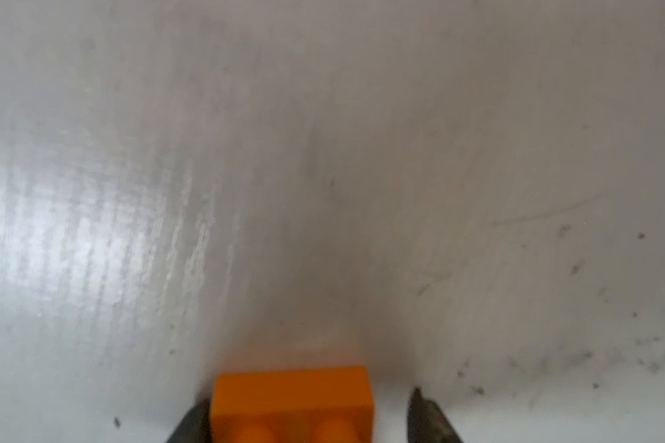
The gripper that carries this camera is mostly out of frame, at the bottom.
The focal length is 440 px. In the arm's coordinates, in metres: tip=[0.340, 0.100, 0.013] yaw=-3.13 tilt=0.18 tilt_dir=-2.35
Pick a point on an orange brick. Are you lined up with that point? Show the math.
Orange brick: at (293, 422)
Spot straight below the gripper: (304, 435)
Error right in the picture ≈ -0.003 m
Error up in the picture ≈ 0.010 m
Picture right, in the arm's axes = (cos(yaw), sin(yaw)) = (cos(-3.13), sin(-3.13)) = (-1.000, -0.012)
Picture up, in the arm's axes = (-sin(yaw), cos(yaw)) = (0.012, -1.000)
Move = error right × picture right + error up × picture up = -0.003 × (-1.000, -0.012) + 0.010 × (0.012, -1.000) = (0.003, -0.010) m
New position = tip + move = (0.340, 0.100) + (0.003, -0.010) = (0.343, 0.090) m
Length of the move = √(0.003² + (-0.010)²) = 0.010 m
Lined up (within 0.02 m)? 0.010 < 0.02, so yes
